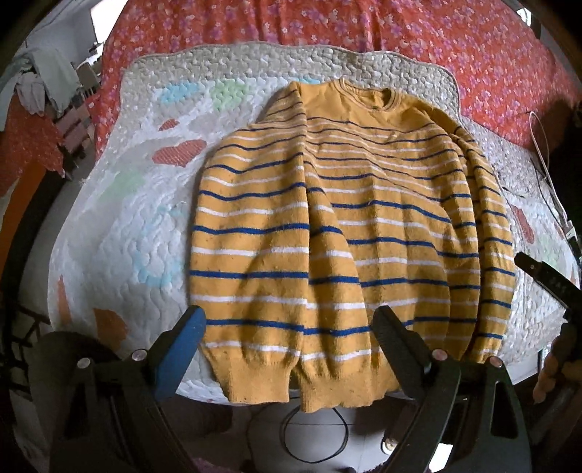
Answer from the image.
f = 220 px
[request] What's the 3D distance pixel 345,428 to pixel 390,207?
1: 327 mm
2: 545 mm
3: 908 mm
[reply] 2
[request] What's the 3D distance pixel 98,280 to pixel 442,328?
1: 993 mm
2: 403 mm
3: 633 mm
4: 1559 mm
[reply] 2
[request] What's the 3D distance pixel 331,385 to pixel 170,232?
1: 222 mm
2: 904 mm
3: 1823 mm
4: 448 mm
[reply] 1
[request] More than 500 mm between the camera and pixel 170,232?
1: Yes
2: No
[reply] 2
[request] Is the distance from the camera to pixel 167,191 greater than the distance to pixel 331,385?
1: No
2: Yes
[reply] 2
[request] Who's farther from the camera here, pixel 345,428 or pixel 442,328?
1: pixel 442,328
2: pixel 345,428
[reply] 2
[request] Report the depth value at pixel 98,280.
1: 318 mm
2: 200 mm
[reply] 2
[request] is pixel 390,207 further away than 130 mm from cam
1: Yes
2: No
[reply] 1
